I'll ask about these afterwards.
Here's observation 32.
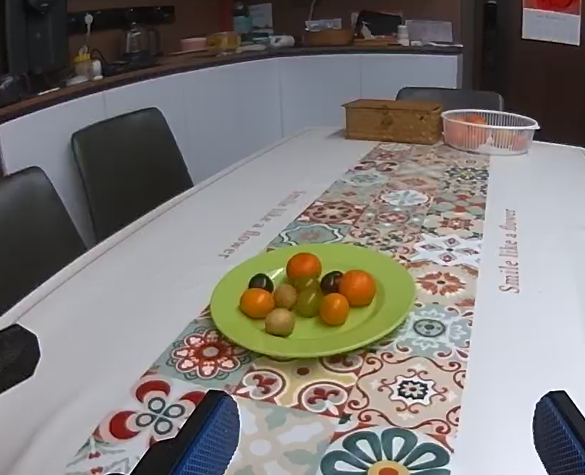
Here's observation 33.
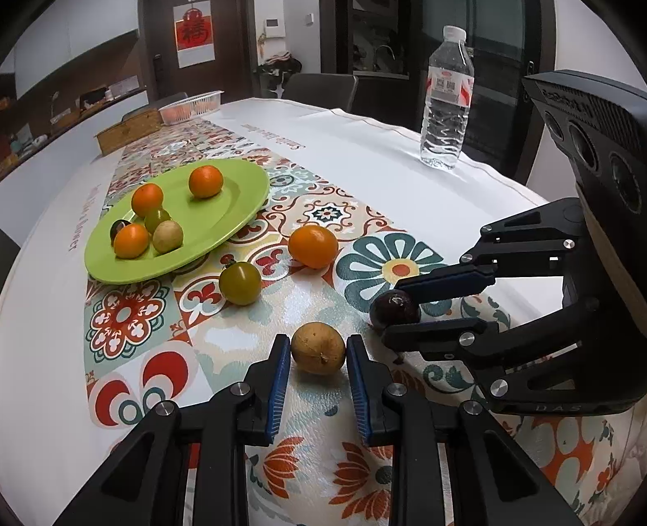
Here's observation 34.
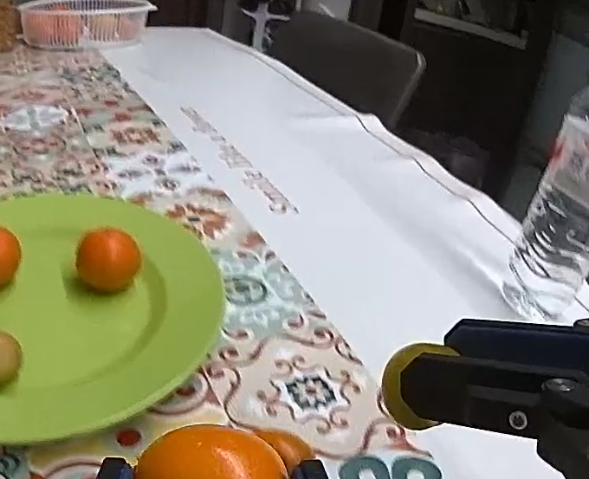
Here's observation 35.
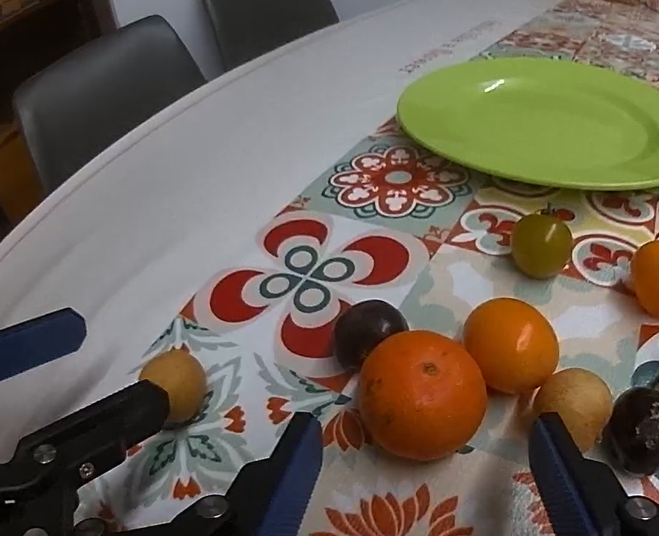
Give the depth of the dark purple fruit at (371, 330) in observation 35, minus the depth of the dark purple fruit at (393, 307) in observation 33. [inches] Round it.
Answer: 1 in
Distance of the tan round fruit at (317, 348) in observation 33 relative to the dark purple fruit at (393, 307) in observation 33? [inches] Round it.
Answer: roughly 2 in
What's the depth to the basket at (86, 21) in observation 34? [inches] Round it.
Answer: roughly 34 in
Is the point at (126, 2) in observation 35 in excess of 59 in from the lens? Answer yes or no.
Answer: no
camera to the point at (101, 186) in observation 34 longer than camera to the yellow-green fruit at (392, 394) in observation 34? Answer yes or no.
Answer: yes
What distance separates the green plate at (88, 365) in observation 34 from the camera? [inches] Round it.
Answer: roughly 10 in
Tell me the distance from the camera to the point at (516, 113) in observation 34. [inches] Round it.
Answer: roughly 58 in
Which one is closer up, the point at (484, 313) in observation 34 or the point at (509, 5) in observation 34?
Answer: the point at (484, 313) in observation 34
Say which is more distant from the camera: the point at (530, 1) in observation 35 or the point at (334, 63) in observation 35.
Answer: the point at (530, 1) in observation 35
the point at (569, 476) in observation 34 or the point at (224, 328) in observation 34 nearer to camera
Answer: the point at (569, 476) in observation 34
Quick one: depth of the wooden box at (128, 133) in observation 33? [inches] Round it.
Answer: roughly 25 in
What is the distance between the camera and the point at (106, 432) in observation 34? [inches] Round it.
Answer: roughly 9 in
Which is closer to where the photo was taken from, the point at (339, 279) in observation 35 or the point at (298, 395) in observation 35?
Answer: the point at (298, 395) in observation 35
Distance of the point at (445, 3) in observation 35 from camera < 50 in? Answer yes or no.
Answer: yes
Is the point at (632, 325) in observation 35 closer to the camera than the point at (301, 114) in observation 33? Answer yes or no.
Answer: yes
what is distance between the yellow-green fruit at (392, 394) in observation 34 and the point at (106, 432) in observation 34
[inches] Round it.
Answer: roughly 6 in
